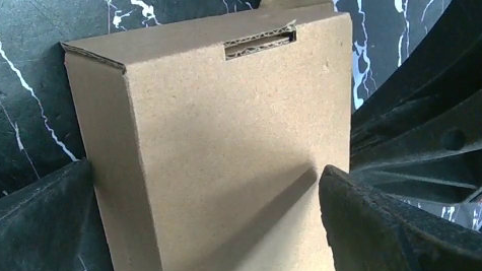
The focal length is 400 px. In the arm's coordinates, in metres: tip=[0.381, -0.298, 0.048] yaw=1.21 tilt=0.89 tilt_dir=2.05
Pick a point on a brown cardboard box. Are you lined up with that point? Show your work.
Brown cardboard box: at (213, 119)
Spot straight below the gripper: (202, 174)
Error right in the picture ≈ -0.014 m, ignoring height (the point only appears right of the landing spot because of the viewpoint)
Error up in the picture ≈ 0.028 m
Picture right, in the arm's axes = (cos(yaw), sin(yaw)) = (cos(1.21), sin(1.21)) = (0.353, 0.936)
Picture up, in the arm's axes = (-sin(yaw), cos(yaw)) = (-0.936, 0.353)
Move = error right × picture right + error up × picture up = -0.014 × (0.353, 0.936) + 0.028 × (-0.936, 0.353) = (-0.031, -0.003) m
Target = tip + move = (0.381, -0.298) + (-0.031, -0.003) = (0.350, -0.301) m
Distance to move = √((-0.031)² + (-0.003)²) = 0.031 m
Lined up (within 0.02 m)? 0.031 ≥ 0.02, so no
